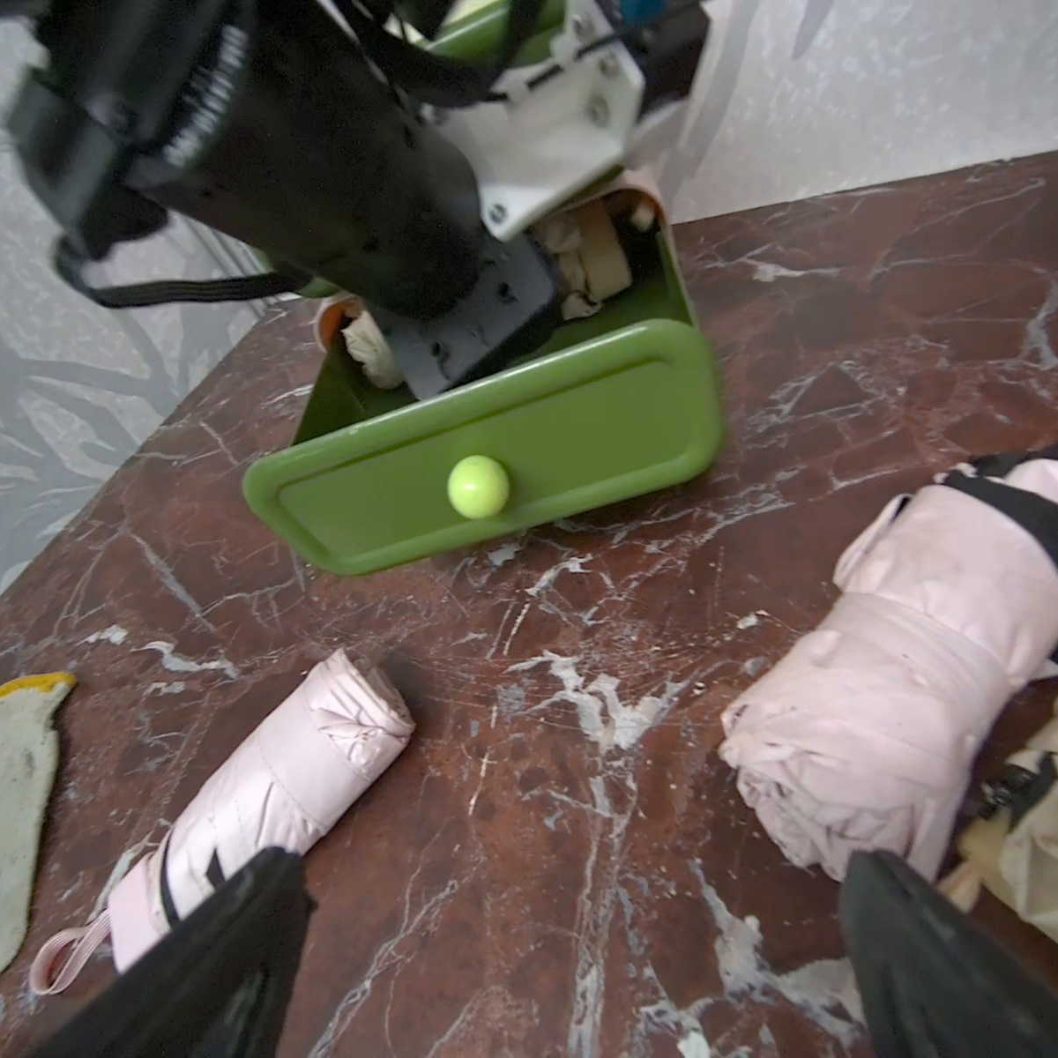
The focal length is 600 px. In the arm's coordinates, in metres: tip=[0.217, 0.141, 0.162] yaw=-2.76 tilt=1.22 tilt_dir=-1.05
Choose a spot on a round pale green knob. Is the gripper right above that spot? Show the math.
Round pale green knob: pixel (477, 487)
Going straight down, the gripper lands at: (736, 998)
Error right in the picture ≈ -0.056 m
Error up in the picture ≈ 0.141 m
Picture right, in the arm's axes = (cos(yaw), sin(yaw)) = (cos(-2.76), sin(-2.76)) = (-0.928, -0.372)
Picture up, in the arm's axes = (-sin(yaw), cos(yaw)) = (0.372, -0.928)
Move = error right × picture right + error up × picture up = -0.056 × (-0.928, -0.372) + 0.141 × (0.372, -0.928) = (0.104, -0.110) m
New position = tip + move = (0.217, 0.141) + (0.104, -0.110) = (0.321, 0.031) m
Length of the move = √(0.104² + (-0.110)²) = 0.151 m
Lined up (within 0.02 m)? 0.151 ≥ 0.02, so no
